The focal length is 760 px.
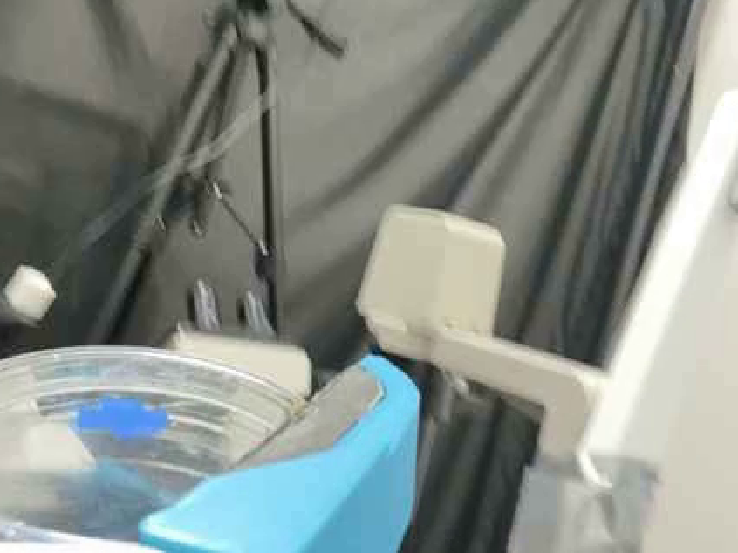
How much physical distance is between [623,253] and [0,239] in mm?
935

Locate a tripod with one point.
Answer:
(266, 145)

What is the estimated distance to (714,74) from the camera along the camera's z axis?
1216 millimetres

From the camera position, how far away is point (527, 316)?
4.226 ft

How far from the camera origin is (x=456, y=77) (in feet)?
3.61

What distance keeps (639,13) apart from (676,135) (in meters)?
0.22

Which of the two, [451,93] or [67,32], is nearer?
[67,32]

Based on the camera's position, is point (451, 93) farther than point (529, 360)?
Yes

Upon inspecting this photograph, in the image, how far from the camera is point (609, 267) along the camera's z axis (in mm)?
1295

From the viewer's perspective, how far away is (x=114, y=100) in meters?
0.85

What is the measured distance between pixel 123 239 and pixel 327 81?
0.33 m

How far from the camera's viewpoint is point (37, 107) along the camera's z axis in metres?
0.81

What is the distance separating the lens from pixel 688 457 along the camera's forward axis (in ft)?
3.62

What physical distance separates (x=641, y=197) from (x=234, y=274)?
27.63 inches

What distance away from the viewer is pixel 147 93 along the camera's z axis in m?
0.87

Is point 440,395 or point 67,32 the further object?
point 67,32

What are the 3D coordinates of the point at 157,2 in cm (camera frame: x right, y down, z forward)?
(-23.5, -30.5, 86.3)

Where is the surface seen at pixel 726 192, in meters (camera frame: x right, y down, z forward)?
(0.176, -0.041, 0.378)
